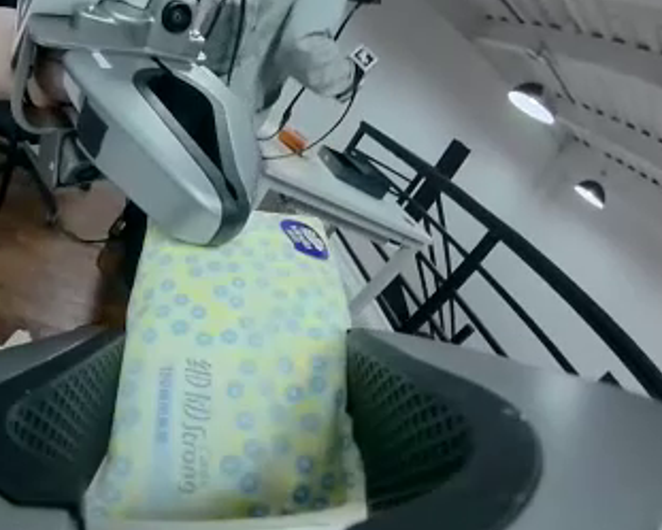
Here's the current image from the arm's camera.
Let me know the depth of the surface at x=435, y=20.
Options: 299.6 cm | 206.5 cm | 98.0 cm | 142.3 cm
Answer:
299.6 cm
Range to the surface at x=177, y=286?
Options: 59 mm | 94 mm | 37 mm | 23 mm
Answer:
94 mm
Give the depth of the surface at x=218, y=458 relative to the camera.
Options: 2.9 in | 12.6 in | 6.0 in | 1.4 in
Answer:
2.9 in
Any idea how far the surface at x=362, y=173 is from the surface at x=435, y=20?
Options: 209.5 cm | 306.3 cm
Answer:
306.3 cm
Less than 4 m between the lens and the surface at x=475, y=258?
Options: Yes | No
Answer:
Yes
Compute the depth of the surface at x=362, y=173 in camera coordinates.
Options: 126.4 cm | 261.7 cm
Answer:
126.4 cm
